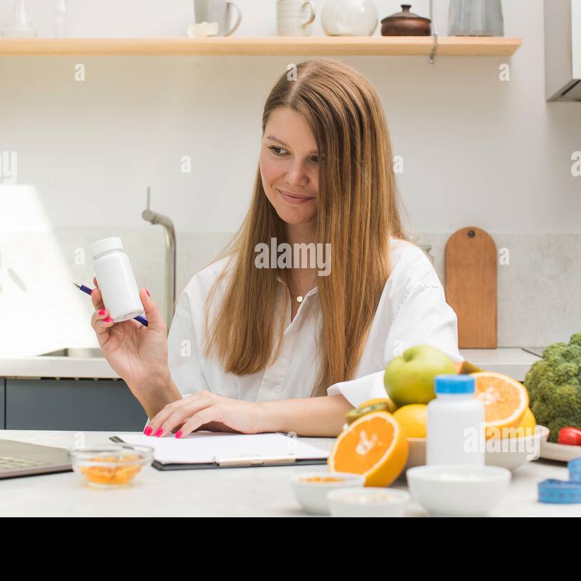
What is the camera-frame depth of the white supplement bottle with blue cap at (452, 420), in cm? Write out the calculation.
Opposite edges: (455, 374), (455, 465)
Real span parallel to the image plane ~ 9.8 cm
Span in the image = 465 - 374 = 91 px
Focal length ~ 890 px
Depth = focal length * real span / span in the image = 890 * 9.8 / 91 = 95.8 cm
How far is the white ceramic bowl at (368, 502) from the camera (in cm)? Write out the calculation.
Opposite edges: (327, 502), (410, 502)
Real span parallel to the image plane ~ 7.9 cm
Span in the image = 410 - 327 = 83 px
Depth = focal length * real span / span in the image = 890 * 7.9 / 83 = 84.7 cm
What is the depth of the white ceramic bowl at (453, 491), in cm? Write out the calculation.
Opposite edges: (408, 490), (508, 490)
Real span parallel to the image plane ~ 9.7 cm
Span in the image = 508 - 408 = 100 px
Depth = focal length * real span / span in the image = 890 * 9.7 / 100 = 86.3 cm
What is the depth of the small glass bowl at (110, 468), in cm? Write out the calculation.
Opposite edges: (71, 464), (152, 458)
Real span parallel to the image plane ~ 9.4 cm
Span in the image = sqrt((152 - 71)**2 + (464 - 458)**2) = 81 px
Depth = focal length * real span / span in the image = 890 * 9.4 / 81 = 103.3 cm
